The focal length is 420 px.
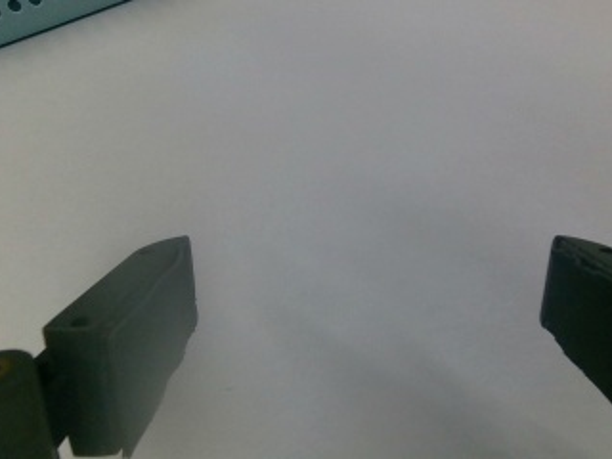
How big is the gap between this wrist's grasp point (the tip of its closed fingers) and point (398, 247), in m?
0.061

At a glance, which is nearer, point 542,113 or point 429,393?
point 429,393

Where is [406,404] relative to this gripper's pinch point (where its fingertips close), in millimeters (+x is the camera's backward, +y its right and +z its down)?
(-17, 16, 49)

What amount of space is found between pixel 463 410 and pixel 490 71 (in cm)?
20.1

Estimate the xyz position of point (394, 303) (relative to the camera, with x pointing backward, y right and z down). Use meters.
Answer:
(-0.152, 0.033, 0.027)

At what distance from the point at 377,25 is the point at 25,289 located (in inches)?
10.56

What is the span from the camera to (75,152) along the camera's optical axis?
0.236 m

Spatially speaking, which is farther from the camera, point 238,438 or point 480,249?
point 480,249

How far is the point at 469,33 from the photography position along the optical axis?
276 mm

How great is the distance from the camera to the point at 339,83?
252 mm

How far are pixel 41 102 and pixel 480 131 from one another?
10.59 inches

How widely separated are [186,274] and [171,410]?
71mm

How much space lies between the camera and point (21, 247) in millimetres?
193

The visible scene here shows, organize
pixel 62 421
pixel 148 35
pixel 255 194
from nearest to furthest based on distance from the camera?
pixel 62 421
pixel 255 194
pixel 148 35

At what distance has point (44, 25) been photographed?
34.2cm

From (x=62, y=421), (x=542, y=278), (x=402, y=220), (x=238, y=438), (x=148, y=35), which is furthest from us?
(x=148, y=35)

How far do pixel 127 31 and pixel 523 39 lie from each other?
0.961 feet

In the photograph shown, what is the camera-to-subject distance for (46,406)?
0.064m

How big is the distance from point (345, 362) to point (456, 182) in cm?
9.9

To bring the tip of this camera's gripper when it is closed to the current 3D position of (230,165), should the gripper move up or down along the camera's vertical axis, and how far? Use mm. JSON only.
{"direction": "up", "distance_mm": 39}

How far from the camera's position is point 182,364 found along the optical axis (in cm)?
14.7

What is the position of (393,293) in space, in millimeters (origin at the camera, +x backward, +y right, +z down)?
(-155, 33, 24)

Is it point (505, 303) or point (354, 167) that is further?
point (354, 167)

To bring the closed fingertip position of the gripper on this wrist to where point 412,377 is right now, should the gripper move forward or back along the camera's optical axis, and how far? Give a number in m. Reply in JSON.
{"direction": "forward", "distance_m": 0.022}

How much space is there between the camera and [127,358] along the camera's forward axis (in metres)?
0.066

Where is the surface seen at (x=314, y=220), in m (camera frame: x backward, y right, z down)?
(-0.183, 0.004, -0.004)

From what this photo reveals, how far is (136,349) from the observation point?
6.9cm
